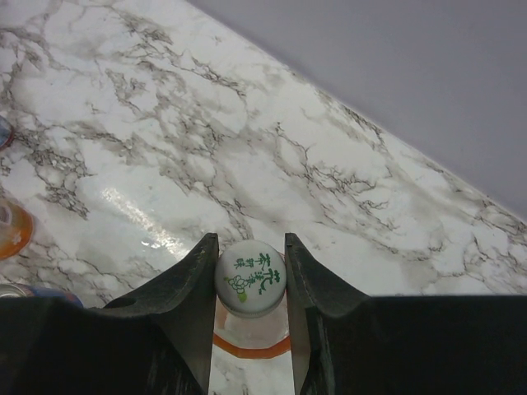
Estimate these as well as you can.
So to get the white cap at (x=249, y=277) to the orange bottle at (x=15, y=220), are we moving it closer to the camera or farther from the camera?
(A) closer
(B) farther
(B) farther
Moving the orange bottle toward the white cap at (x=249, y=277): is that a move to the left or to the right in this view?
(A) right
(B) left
(A) right
